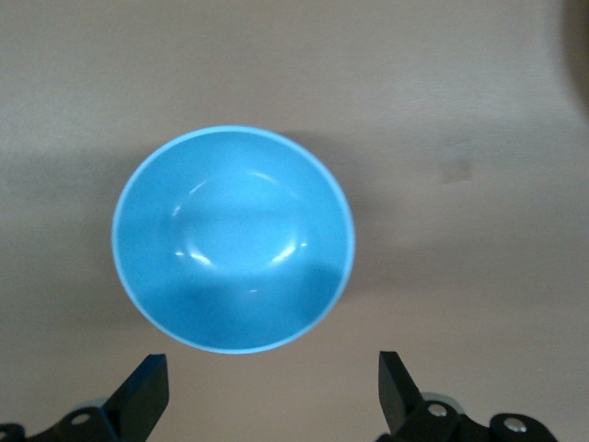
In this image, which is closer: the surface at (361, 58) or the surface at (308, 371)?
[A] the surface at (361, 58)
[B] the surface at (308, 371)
[A] the surface at (361, 58)
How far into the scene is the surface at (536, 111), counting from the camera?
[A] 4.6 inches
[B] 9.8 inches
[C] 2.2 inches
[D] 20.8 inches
[B] 9.8 inches
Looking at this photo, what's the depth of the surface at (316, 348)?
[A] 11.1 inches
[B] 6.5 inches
[A] 11.1 inches
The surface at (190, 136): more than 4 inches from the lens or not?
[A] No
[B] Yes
[B] Yes
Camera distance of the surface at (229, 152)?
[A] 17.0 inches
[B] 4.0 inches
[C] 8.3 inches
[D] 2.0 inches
[C] 8.3 inches
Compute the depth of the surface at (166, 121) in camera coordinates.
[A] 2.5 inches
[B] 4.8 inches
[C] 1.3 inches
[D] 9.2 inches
[D] 9.2 inches
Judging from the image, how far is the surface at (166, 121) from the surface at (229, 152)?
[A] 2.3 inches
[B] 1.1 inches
[A] 2.3 inches
